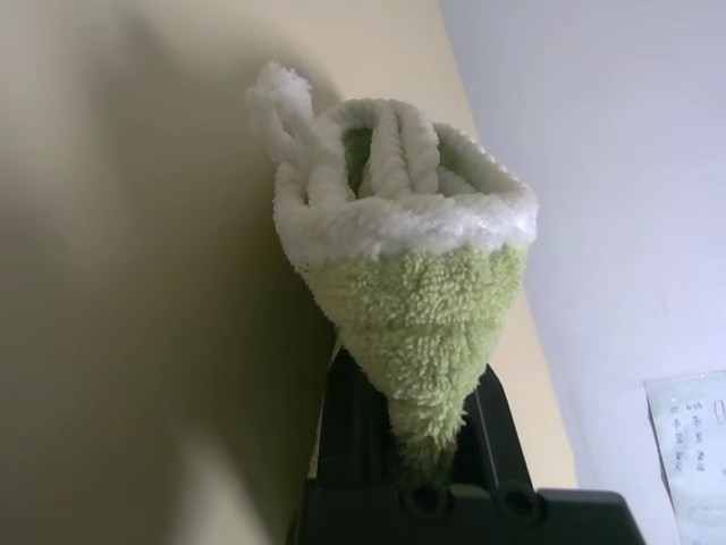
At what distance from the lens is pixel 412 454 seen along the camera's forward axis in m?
0.08

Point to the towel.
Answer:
(399,267)
